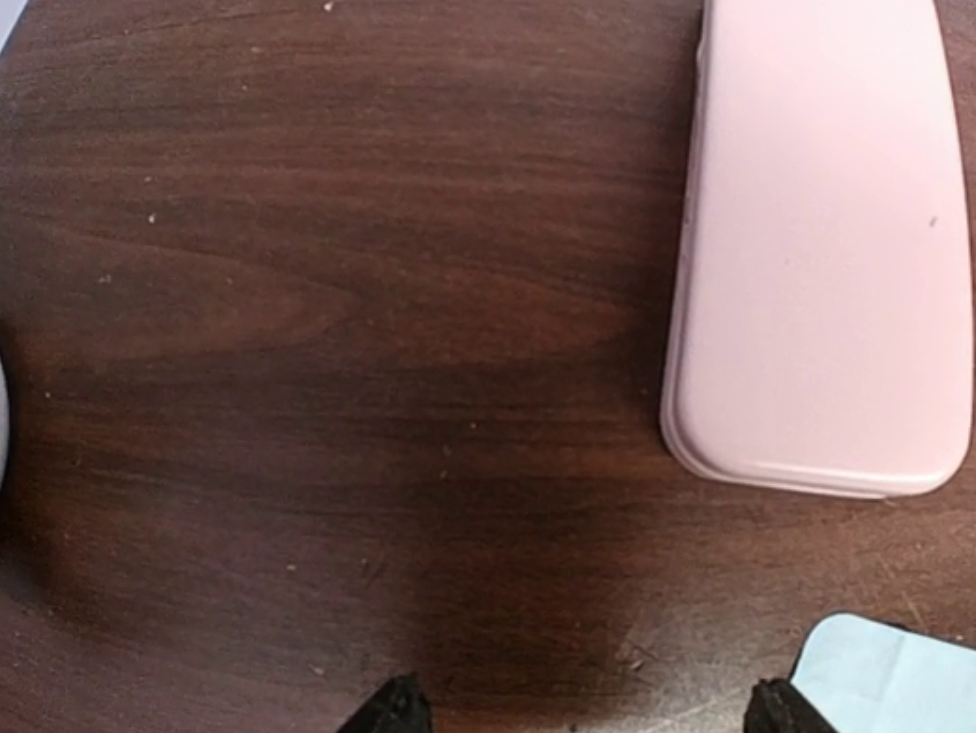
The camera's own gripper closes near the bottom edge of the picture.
**Question:** Quick sanity check: is the pink case at (821, 366) closer than 12 centimeters to the end effector tips? Return JSON.
**Answer:** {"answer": true}

